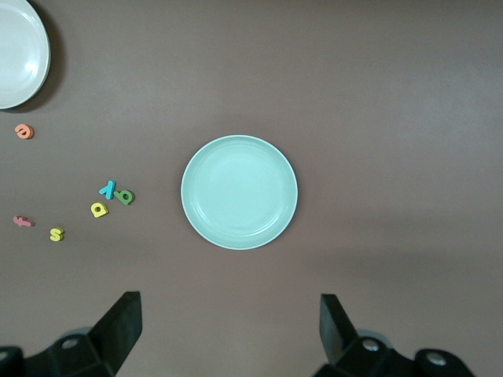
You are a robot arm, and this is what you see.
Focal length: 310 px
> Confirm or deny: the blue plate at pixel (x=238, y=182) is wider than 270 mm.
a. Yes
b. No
b
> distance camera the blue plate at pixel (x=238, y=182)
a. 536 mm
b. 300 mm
a
